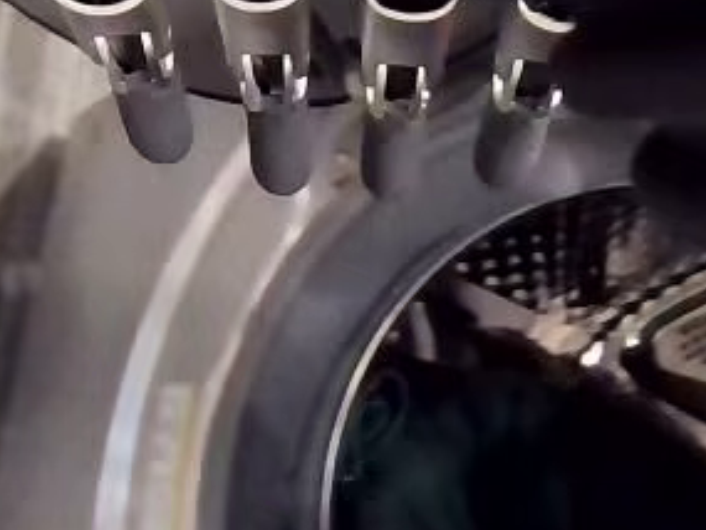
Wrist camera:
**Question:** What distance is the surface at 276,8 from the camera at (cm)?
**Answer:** 13.2cm

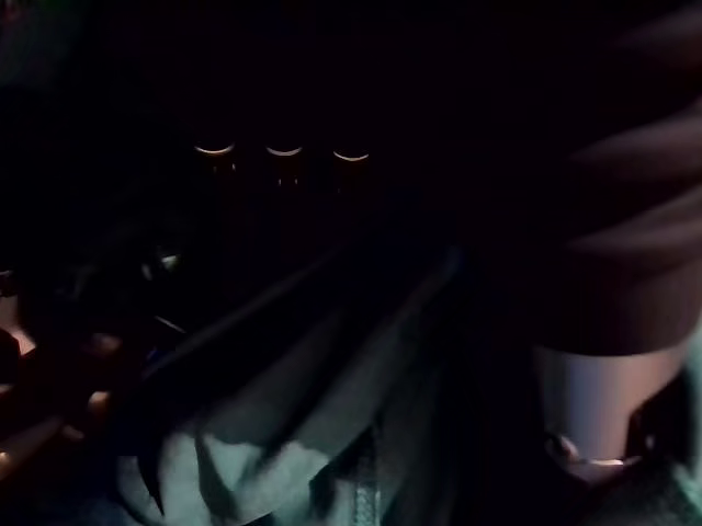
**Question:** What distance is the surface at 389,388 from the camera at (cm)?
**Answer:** 8.7cm

